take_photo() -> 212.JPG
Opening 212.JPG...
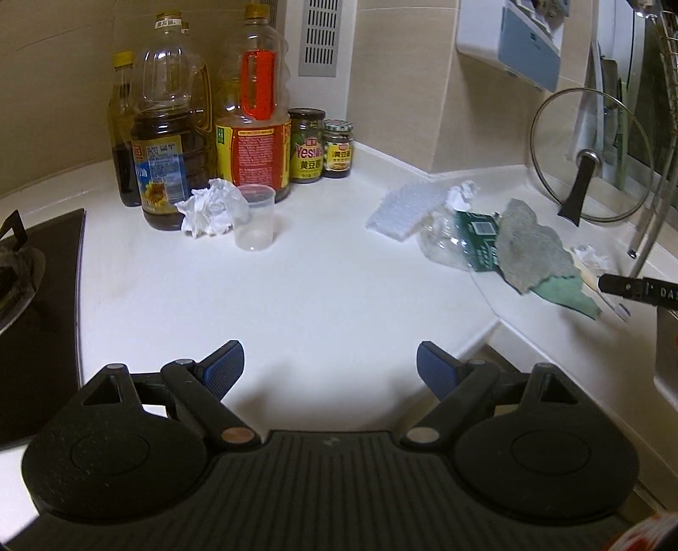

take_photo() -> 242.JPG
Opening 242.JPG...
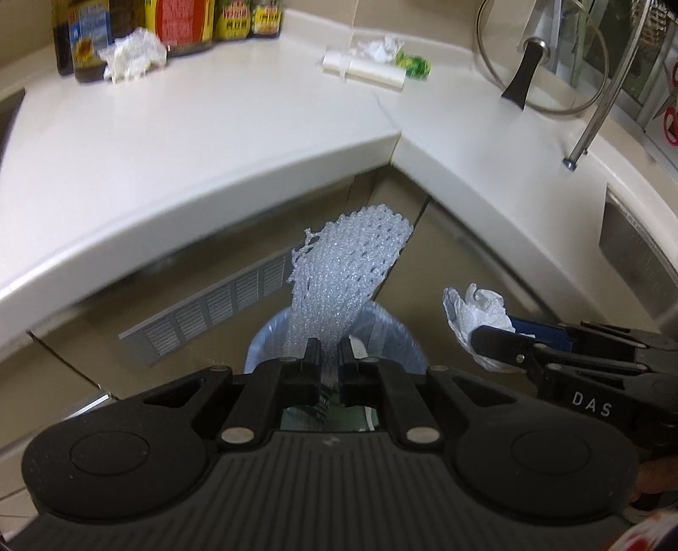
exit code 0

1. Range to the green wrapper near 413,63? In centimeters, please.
About 43.1 cm
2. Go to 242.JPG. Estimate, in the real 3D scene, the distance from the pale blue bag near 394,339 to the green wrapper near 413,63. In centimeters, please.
About 44.2 cm
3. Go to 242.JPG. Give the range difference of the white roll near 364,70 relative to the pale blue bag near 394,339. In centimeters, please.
About -8.4 cm
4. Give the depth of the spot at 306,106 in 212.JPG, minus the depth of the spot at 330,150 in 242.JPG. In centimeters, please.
28.8 cm
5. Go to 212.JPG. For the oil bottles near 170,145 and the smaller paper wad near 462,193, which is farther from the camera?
The smaller paper wad
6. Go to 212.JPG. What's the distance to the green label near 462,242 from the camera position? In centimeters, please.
About 38.4 cm
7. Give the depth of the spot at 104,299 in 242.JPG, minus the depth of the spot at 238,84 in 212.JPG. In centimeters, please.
-15.4 cm
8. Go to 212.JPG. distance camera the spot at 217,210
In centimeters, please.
About 36.9 cm
